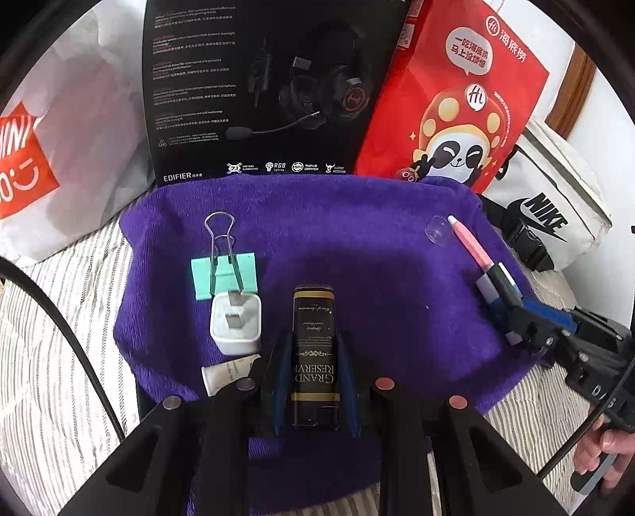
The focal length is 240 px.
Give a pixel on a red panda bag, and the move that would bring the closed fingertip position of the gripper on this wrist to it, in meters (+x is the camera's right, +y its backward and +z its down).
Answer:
(457, 103), offset (0.147, -0.040, -0.211)

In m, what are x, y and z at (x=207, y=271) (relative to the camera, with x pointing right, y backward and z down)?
(-0.065, -0.139, -0.002)

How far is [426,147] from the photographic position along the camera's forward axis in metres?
0.213

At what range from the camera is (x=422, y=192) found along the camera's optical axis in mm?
226

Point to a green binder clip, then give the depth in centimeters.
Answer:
(224,274), 14.4 centimeters

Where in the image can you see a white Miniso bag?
[60, 139]

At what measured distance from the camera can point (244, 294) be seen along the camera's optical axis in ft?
0.410

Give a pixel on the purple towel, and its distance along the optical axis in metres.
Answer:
(357, 238), 0.203 metres

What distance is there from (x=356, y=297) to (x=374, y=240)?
0.205 feet

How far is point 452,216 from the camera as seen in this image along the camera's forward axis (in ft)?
0.813

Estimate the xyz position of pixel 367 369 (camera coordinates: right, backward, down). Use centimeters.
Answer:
(2.1, -8.7, 3.6)

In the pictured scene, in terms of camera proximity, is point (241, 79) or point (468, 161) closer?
point (241, 79)

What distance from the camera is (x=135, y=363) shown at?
85 mm

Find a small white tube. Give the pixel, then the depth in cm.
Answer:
(226, 375), 10.1 cm

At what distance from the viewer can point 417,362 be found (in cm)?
15.1

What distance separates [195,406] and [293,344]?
0.058m

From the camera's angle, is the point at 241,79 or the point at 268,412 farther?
the point at 241,79

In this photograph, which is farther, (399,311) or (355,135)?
(355,135)

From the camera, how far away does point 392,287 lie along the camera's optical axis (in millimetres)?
183

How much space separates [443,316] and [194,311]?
0.186 m

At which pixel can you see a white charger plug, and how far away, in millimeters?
(236, 324), 115 millimeters

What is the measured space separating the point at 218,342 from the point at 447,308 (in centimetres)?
17.5

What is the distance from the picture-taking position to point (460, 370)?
0.152 metres
